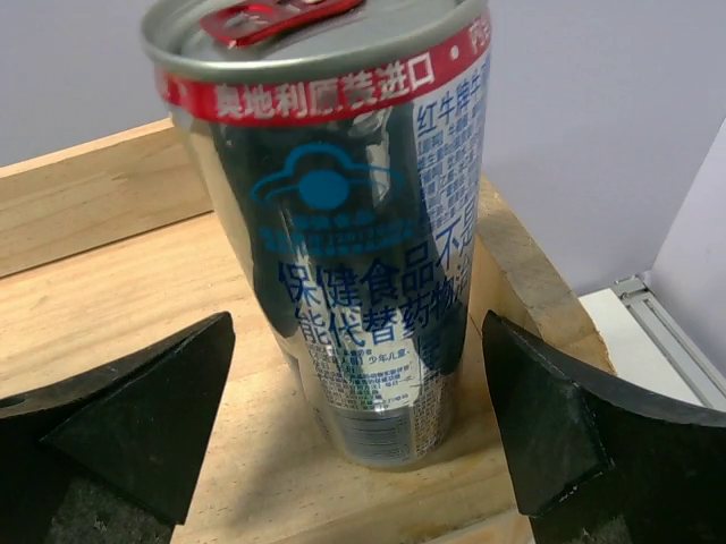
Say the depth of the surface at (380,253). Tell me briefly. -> Measured from the camera, the surface at (380,253) is 3.4 in away.
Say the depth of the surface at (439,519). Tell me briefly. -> Measured from the camera, the surface at (439,519) is 5.4 in away.
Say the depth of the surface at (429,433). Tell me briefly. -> Measured from the camera, the surface at (429,433) is 5.5 in away.
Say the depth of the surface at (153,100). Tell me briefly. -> Measured from the camera, the surface at (153,100) is 12.9 in away.
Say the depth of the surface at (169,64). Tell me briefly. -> Measured from the camera, the surface at (169,64) is 2.7 in away.
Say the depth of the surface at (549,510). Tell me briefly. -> Measured from the camera, the surface at (549,510) is 3.6 in away.
